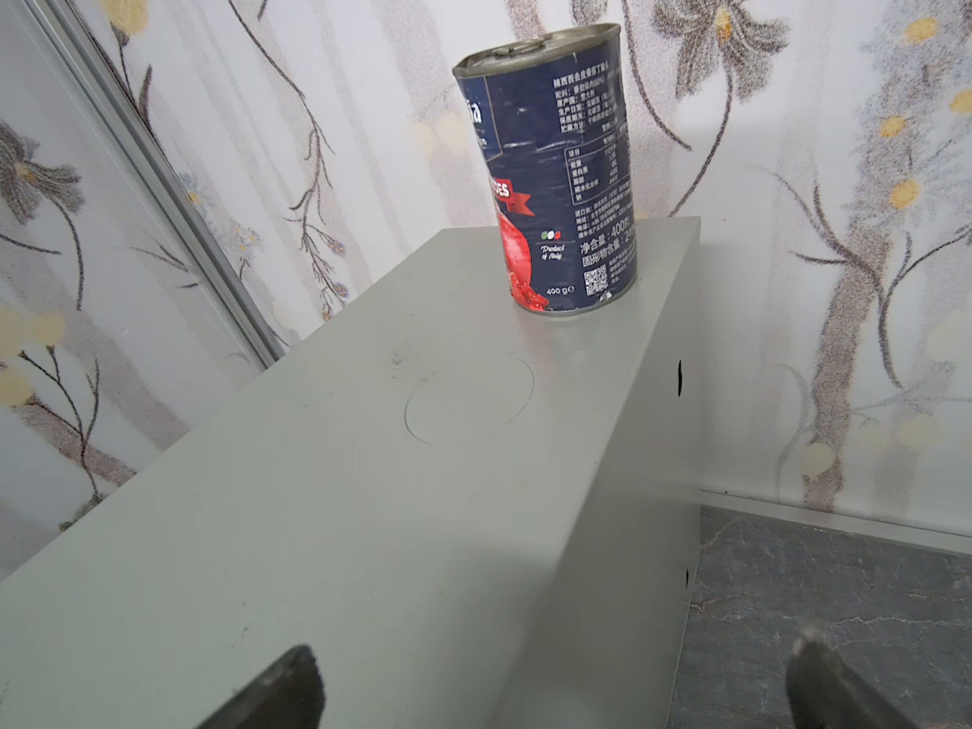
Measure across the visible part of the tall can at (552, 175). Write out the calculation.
Real size ≈ 6.6 cm
Edge pixels: (493, 191), (630, 155)
Apparent size = √((630 − 493)² + (191 − 155)²) = 142 px
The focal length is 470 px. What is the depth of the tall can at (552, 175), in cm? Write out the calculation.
Depth = focal length × real size ÷ apparent size = 470 × 6.6 ÷ 142 = 21.8 cm
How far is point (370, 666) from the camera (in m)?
0.13
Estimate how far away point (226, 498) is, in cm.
19.5
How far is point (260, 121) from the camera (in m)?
0.54
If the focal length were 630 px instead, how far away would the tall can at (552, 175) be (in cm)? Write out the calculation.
Depth = focal length × real size ÷ apparent size = 630 × 6.6 ÷ 142 = 29.3 cm
